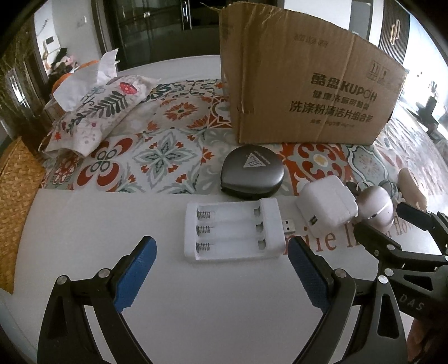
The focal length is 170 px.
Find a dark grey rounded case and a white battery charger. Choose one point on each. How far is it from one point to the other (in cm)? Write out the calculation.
Dark grey rounded case: at (252, 174), depth ≈ 13.7 cm
White battery charger: at (232, 231), depth ≈ 13.2 cm
Offset in the image plane ≈ 4.8 cm
Depth offset = 13.7 − 13.2 = 0.5 cm
Straight-line distance = √(offset in the image plane² + depth offset²) = √(4.8² + 0.5²) = 4.8 cm
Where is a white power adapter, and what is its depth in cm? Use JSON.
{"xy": [326, 206], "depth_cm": 11.5}
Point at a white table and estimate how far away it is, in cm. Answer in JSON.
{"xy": [84, 224], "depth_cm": 14.1}
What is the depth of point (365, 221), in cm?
11.1
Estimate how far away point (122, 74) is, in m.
0.458
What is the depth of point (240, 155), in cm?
14.7
